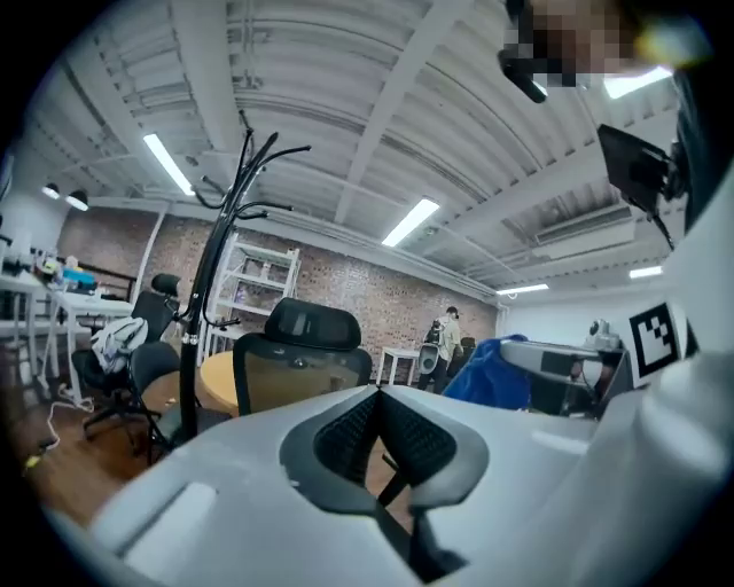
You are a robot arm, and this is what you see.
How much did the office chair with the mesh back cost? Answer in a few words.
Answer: Can't tell from the photo.
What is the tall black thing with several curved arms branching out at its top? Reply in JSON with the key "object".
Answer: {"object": "coat rack"}
How far from the camera would you say the spot at pixel [512, 218] is, in feet? Tell me briefly.
Answer: About 6.4 ft.
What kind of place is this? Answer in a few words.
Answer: An indoor workspace or office
From the camera's point of view, which is nearer: the spot at pixel [462, 231] or the cloth at [487, 372]? Answer in a sentence.
Answer: The cloth at [487, 372] is closest.
